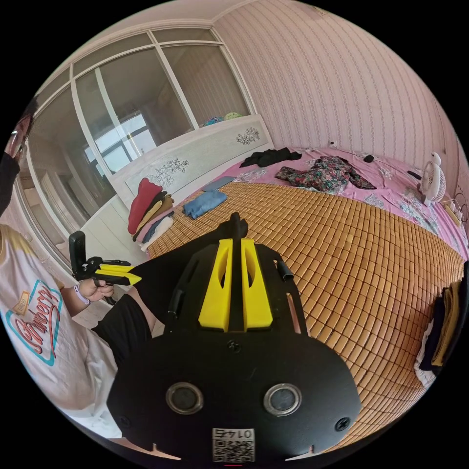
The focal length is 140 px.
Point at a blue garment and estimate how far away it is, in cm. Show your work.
Position in the image: (210, 199)
Edges: (186, 214), (221, 193)
Apparent size = sqrt((221 - 186)^2 + (214 - 193)^2) = 41 px
Real size ≈ 25.7 cm
Depth = focal length * real size / apparent size = 140 * 25.7 / 41 = 87.8 cm
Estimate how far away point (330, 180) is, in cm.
55.6
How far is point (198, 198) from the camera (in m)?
0.872
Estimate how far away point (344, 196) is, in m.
0.494
